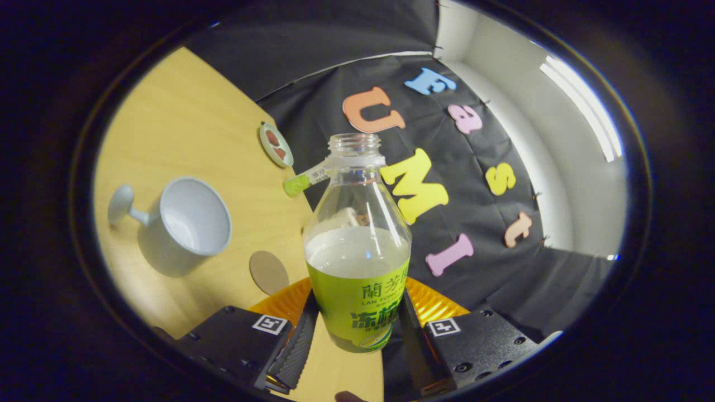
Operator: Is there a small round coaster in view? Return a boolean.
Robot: True
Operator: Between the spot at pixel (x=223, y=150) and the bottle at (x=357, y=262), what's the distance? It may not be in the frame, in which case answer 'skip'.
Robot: Approximately 0.441 m.
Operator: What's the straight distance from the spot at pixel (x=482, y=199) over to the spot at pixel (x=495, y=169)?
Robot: Approximately 0.229 m.
